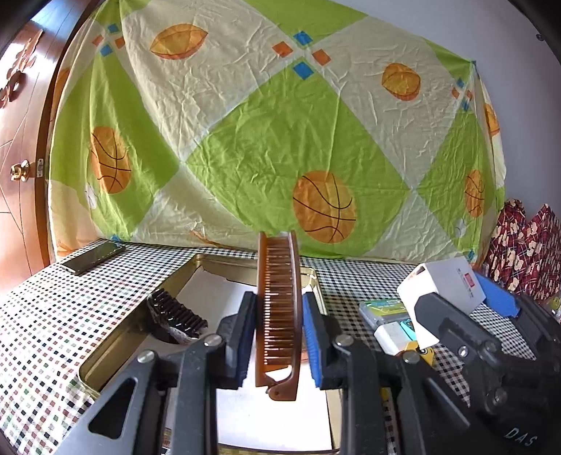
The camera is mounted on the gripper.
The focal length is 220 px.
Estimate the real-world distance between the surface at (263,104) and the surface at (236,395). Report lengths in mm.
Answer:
about 476 millimeters
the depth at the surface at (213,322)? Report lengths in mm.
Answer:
about 247 millimeters
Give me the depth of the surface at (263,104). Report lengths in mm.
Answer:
about 409 millimeters
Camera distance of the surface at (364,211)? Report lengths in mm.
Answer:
about 490 millimeters
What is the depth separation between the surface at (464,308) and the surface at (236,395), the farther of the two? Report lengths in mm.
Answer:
about 59 millimeters
